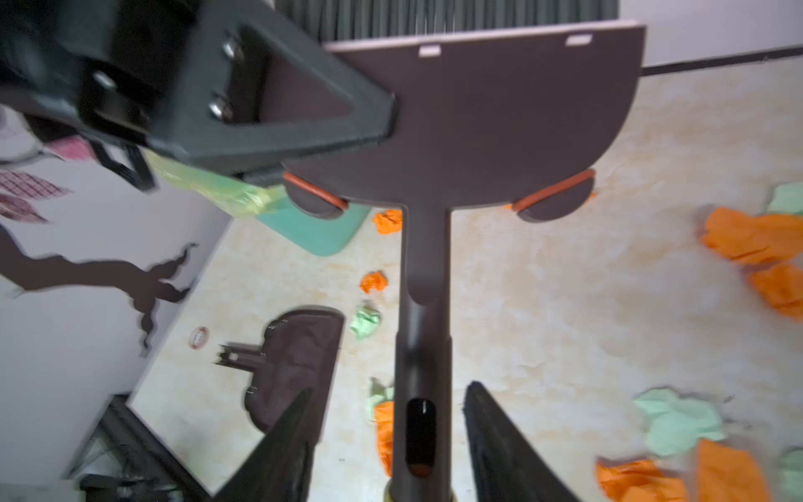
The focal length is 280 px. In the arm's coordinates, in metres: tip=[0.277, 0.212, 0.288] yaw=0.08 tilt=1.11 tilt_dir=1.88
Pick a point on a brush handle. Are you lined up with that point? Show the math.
Brush handle: pixel (423, 348)
Going straight down, the gripper lands at: (397, 402)
Offset right in the image ≈ 0.013 m
Offset up in the image ≈ 0.015 m
Image right, in the arm's axes = (cos(yaw), sin(yaw)) = (cos(0.08), sin(0.08)) = (0.997, 0.080)
Image up, in the arm's axes = (-sin(yaw), cos(yaw)) = (-0.080, 0.997)
Move = offset right × image right + offset up × image up = 0.013 × (0.997, 0.080) + 0.015 × (-0.080, 0.997) = (0.012, 0.016) m
Target = tip + move = (0.277, 0.212) + (0.012, 0.016) = (0.289, 0.228) m
Length of the move = √(0.012² + 0.016²) = 0.02000 m
Lined up (within 0.02 m)? 0.02000 ≥ 0.02, so no
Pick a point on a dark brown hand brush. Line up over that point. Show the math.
Dark brown hand brush: pixel (500, 109)
Going straight down, the gripper lands at: (397, 402)
Offset right in the image ≈ 0.057 m
Offset up in the image ≈ 0.085 m
Image right, in the arm's axes = (cos(yaw), sin(yaw)) = (cos(0.08), sin(0.08)) = (0.997, 0.080)
Image up, in the arm's axes = (-sin(yaw), cos(yaw)) = (-0.080, 0.997)
Move = offset right × image right + offset up × image up = 0.057 × (0.997, 0.080) + 0.085 × (-0.080, 0.997) = (0.050, 0.089) m
Target = tip + move = (0.277, 0.212) + (0.050, 0.089) = (0.327, 0.301) m
Length of the move = √(0.050² + 0.089²) = 0.102 m
Already lined up (within 0.02 m)? 0.102 ≥ 0.02, so no
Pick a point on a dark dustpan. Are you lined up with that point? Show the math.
Dark dustpan: pixel (295, 360)
Going straight down, the gripper lands at: (397, 402)
Offset right in the image ≈ -0.279 m
Offset up in the image ≈ 0.088 m
Image right, in the arm's axes = (cos(yaw), sin(yaw)) = (cos(0.08), sin(0.08)) = (0.997, 0.080)
Image up, in the arm's axes = (-sin(yaw), cos(yaw)) = (-0.080, 0.997)
Move = offset right × image right + offset up × image up = -0.279 × (0.997, 0.080) + 0.088 × (-0.080, 0.997) = (-0.285, 0.065) m
Target = tip + move = (0.277, 0.212) + (-0.285, 0.065) = (-0.008, 0.277) m
Length of the move = √((-0.285)² + 0.065²) = 0.292 m
Lined up (within 0.02 m)? 0.292 ≥ 0.02, so no
